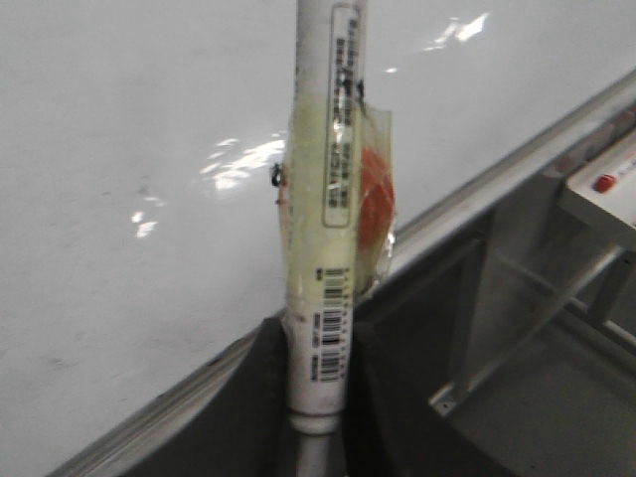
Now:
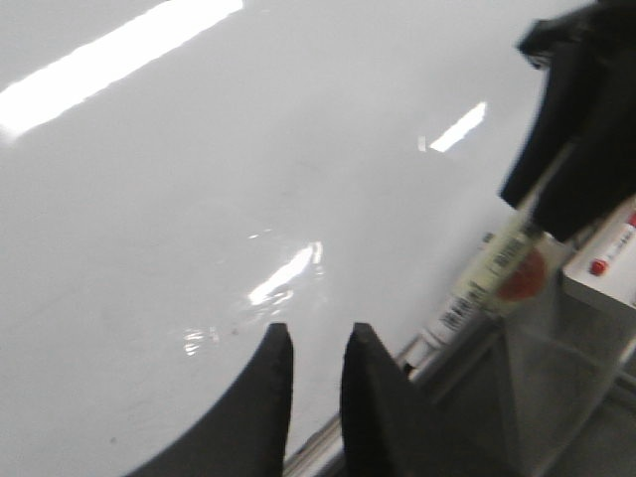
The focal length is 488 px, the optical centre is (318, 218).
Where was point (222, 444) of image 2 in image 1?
on the gripper
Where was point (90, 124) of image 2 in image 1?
out of view
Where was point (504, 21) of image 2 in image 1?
out of view
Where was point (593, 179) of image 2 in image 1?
out of view
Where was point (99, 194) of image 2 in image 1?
out of view
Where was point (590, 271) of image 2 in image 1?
[594, 187]
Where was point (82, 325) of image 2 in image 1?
out of view
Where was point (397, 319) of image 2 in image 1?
hidden
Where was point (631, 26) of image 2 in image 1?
out of view
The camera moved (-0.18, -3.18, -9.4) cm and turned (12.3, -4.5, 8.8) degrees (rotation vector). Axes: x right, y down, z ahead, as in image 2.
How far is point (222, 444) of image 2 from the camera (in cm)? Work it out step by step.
In image 1: it moves with the camera, so can't triangulate
Depth ≈ 6.6 cm
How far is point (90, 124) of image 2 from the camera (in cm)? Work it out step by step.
In image 1: out of view, so can't triangulate
Depth ≈ 29.3 cm
